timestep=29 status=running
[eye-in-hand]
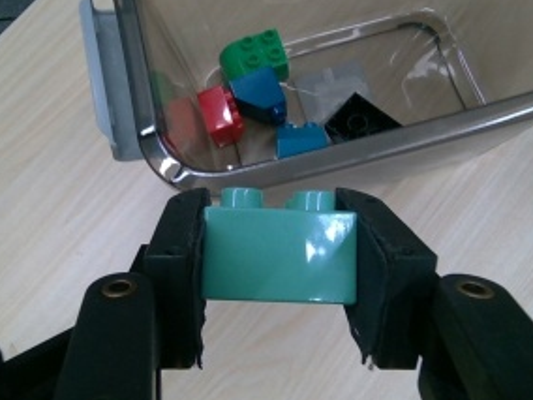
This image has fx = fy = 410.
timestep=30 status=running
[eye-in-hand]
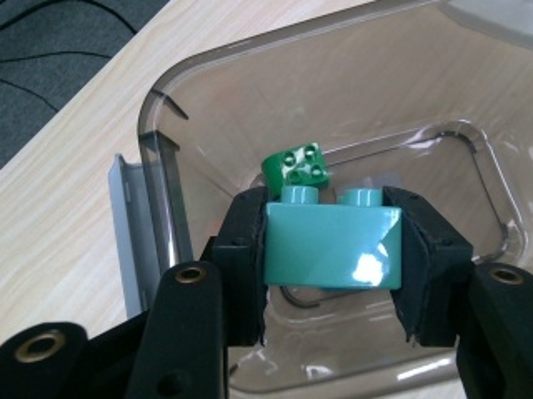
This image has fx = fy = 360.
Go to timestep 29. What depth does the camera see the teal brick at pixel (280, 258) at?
It's about 3.6 in away.
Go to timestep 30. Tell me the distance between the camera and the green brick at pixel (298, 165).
Looks like 10.4 in.
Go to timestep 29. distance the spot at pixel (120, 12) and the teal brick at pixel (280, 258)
Close to 6.5 in.
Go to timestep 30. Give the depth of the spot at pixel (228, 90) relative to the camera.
The depth is 7.7 in.
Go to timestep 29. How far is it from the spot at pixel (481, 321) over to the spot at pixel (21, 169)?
I get 13.5 in.
